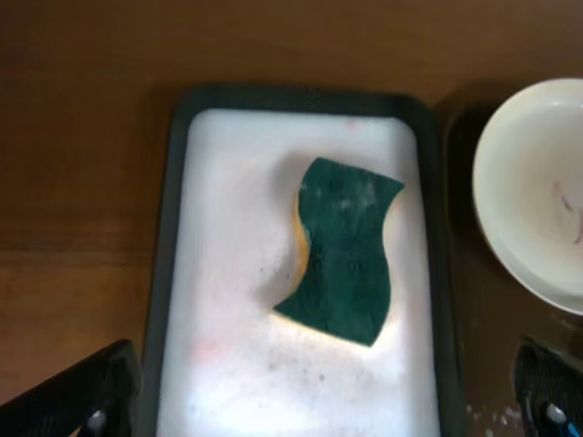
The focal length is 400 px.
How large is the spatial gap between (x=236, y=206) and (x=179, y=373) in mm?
115

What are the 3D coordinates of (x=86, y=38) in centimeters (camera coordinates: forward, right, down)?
(34.0, -16.7, -14.9)

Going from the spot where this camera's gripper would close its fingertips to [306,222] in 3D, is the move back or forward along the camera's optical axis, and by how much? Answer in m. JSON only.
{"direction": "forward", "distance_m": 0.167}

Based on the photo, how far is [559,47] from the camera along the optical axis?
0.354 m

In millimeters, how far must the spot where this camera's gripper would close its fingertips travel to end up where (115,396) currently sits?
47

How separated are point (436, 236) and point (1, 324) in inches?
11.68

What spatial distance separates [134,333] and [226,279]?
69 millimetres

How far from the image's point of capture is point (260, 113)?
0.308 metres

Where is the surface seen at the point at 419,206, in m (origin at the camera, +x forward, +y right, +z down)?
(0.291, 0.097, -0.009)

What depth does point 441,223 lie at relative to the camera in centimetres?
27.6

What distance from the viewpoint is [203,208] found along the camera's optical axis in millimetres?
287

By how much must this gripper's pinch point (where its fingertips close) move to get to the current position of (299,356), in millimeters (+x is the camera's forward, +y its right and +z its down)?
(163, -3, 56)

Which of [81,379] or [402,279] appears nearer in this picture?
[81,379]

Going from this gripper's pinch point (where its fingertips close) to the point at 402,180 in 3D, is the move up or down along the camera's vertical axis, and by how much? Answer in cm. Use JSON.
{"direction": "up", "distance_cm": 6.3}

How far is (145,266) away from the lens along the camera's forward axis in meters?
0.284

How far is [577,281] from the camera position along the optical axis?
279 millimetres

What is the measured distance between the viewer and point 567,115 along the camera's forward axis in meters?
0.304

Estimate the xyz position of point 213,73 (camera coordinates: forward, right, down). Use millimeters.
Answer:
(333, -64, -120)

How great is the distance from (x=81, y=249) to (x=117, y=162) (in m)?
0.069

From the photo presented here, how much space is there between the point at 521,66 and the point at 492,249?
7.68 inches

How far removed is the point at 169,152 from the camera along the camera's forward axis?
286 mm

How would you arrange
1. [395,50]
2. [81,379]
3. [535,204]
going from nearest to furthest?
[81,379]
[535,204]
[395,50]

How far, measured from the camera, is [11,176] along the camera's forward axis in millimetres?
302

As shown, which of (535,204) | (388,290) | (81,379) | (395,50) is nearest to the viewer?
(81,379)

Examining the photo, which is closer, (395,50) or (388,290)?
(388,290)

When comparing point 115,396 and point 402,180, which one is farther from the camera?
point 402,180

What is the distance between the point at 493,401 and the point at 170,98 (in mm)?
330
